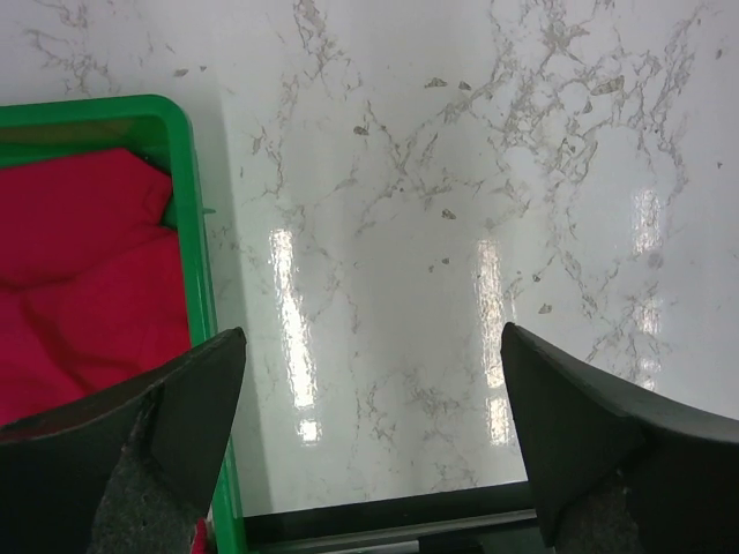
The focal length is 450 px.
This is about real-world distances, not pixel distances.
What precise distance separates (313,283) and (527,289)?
15.9cm

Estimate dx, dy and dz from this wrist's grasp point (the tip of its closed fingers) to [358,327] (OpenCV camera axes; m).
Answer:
(-0.011, 0.017, 0.185)

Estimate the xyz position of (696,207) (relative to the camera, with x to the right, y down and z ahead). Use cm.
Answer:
(24.4, -5.5, 34.1)

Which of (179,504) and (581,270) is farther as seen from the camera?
(581,270)

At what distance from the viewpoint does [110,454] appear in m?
0.072

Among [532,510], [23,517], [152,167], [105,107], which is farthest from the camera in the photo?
[532,510]

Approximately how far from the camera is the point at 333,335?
0.333 metres

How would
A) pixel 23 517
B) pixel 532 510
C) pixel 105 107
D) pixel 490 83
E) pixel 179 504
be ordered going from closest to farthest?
pixel 23 517, pixel 179 504, pixel 105 107, pixel 490 83, pixel 532 510

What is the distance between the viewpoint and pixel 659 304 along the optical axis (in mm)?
349

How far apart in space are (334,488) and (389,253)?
0.614ft

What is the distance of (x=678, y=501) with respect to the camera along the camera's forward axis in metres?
0.061

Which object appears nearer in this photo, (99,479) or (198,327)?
(99,479)

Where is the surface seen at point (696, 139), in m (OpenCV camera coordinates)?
(0.239, -0.104, 0.334)

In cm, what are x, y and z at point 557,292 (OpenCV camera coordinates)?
(13.7, 1.0, 34.2)

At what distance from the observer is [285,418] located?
1.112 feet

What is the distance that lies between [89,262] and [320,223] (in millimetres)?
156

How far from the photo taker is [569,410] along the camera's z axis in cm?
9.5

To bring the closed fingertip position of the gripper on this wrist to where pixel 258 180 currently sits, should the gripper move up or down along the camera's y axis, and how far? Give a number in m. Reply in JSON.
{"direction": "up", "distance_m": 0.087}

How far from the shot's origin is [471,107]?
0.319 m

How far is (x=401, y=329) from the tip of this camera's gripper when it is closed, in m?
0.189

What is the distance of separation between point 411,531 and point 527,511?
9.7cm

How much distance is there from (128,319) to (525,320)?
280mm

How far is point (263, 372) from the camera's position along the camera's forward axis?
333 millimetres

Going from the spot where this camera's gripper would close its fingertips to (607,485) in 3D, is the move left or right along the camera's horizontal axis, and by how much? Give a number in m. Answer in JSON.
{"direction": "right", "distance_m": 0.043}

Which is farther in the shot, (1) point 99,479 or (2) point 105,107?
(2) point 105,107

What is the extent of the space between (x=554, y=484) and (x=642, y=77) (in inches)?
13.04

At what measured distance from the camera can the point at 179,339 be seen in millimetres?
297
